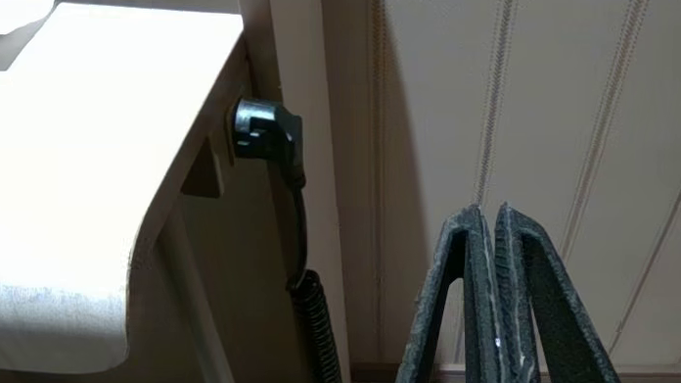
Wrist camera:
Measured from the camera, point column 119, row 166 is 0.30 metres away.
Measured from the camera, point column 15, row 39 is 0.39 metres away.
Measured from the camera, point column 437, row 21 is 0.62 metres away.
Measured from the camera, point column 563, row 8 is 0.59 metres away.
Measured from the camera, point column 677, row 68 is 0.61 metres away.
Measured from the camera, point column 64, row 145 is 0.32 metres away.
